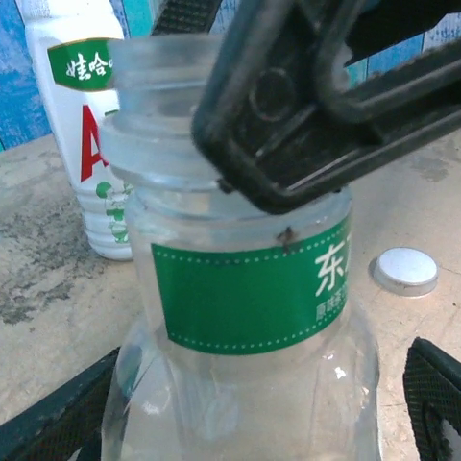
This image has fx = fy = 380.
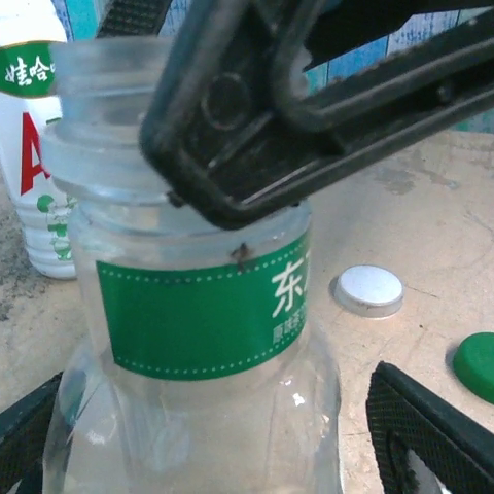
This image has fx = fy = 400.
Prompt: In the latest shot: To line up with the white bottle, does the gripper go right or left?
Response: Left

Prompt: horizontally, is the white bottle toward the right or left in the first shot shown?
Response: Left

